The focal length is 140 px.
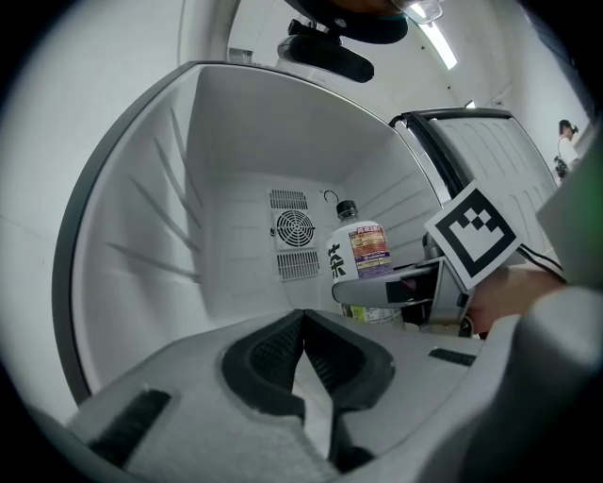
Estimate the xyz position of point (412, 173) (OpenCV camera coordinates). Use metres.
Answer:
(0.213, -0.129, 0.218)

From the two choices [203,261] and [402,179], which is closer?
[203,261]

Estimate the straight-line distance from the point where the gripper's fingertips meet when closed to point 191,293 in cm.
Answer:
13.8

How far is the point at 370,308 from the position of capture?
13.8cm

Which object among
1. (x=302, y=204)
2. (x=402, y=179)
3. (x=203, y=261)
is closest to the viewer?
(x=203, y=261)

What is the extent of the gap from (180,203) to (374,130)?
1.135ft

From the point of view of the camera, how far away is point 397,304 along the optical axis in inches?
4.06

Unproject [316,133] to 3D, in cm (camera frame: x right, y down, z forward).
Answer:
(2.7, -19.7, 22.6)

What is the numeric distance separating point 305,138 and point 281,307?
0.321 metres

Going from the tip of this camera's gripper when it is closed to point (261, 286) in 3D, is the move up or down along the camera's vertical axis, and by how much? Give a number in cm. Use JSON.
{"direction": "down", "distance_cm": 3.0}

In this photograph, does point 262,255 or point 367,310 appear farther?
point 262,255

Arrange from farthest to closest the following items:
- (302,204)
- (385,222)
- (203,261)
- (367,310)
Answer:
1. (302,204)
2. (385,222)
3. (203,261)
4. (367,310)

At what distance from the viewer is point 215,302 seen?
201 millimetres

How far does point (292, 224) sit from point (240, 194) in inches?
4.91

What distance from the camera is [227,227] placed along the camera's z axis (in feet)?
0.805

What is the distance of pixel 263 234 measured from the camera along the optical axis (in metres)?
0.272

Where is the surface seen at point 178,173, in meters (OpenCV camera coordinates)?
(-0.125, -0.068, 0.110)

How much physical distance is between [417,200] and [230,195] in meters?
0.362

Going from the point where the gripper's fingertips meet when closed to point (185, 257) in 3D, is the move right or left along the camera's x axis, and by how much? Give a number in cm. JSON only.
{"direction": "left", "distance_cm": 13.6}

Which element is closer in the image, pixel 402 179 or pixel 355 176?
pixel 402 179

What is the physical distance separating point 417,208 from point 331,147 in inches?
8.20

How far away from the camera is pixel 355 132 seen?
0.229 metres

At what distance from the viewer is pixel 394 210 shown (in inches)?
10.27

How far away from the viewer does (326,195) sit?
366mm

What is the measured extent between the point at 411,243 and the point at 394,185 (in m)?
0.124

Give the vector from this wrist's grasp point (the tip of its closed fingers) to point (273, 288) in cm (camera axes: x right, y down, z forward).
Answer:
(-5.9, 3.6, 14.4)

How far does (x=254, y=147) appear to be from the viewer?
232 millimetres
